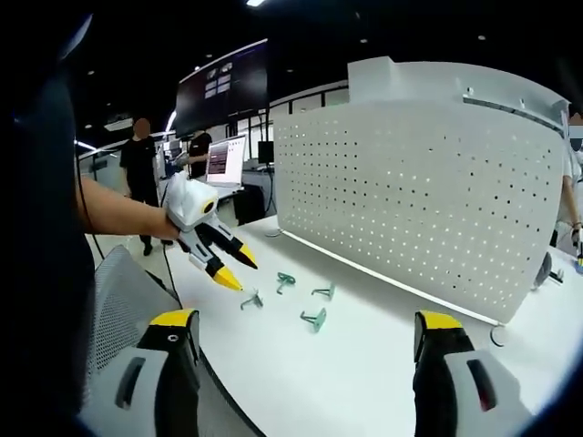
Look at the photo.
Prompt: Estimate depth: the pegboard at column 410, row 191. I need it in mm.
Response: around 302 millimeters

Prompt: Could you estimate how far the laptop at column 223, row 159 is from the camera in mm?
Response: around 857 millimeters

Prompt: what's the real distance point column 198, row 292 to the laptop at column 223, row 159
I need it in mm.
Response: around 702 millimeters

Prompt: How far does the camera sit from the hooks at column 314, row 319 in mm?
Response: around 302 millimeters

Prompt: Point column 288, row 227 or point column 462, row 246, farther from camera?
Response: point column 288, row 227

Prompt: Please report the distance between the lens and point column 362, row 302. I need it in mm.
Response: around 335 millimeters

